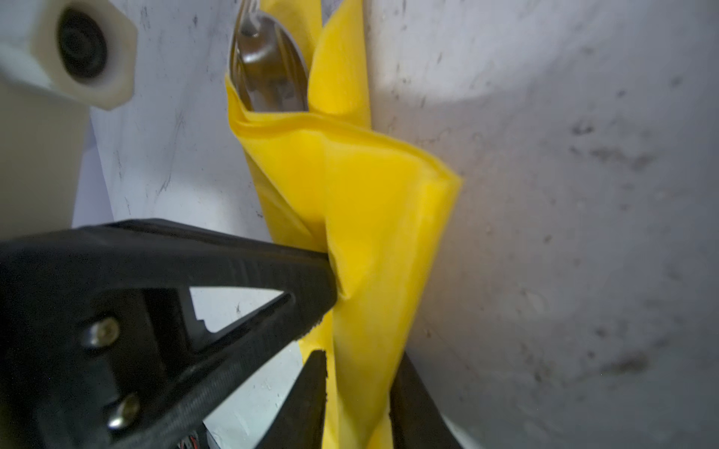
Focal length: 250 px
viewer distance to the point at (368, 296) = 7.9 cm
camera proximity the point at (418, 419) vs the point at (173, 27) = the point at (418, 419)
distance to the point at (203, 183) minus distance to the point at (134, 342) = 11.0 cm
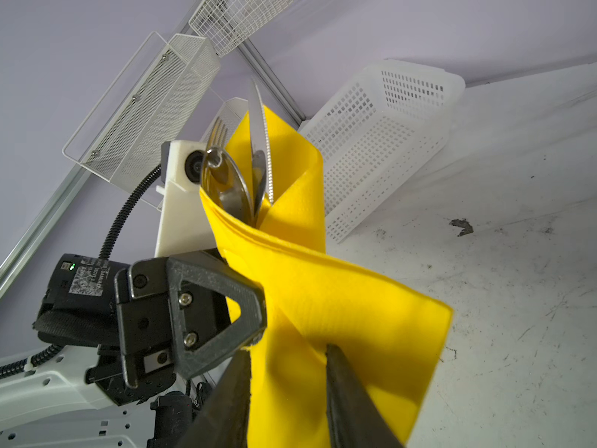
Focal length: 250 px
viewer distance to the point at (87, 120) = 48.5 cm
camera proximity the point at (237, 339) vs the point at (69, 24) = the point at (237, 339)
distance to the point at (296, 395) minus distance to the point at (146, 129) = -33.7 cm
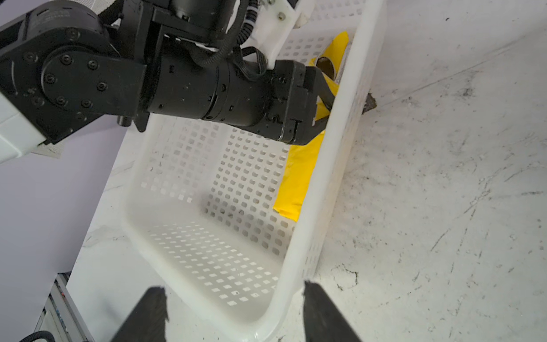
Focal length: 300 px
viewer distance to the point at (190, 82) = 20.1 cm
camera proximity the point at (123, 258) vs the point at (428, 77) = the point at (428, 77)
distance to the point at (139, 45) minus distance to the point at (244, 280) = -13.9 cm
